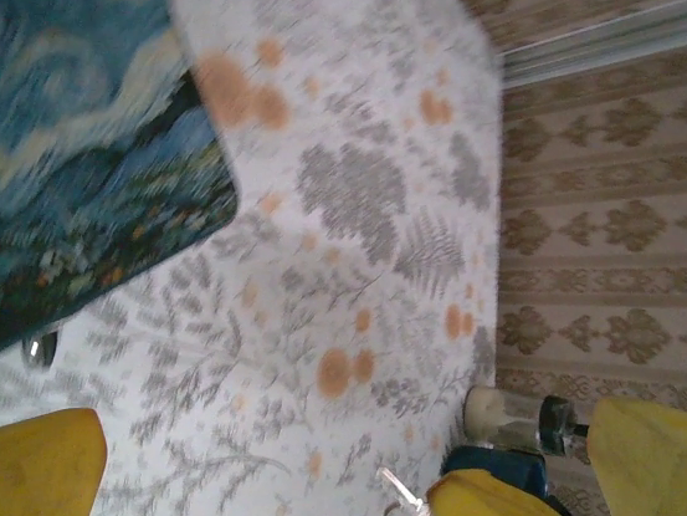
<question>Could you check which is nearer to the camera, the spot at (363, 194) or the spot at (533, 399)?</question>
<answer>the spot at (363, 194)</answer>
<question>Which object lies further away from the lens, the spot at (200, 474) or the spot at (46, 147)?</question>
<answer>That's the spot at (200, 474).</answer>
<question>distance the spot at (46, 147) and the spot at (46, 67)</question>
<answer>About 2.6 centimetres apart.</answer>
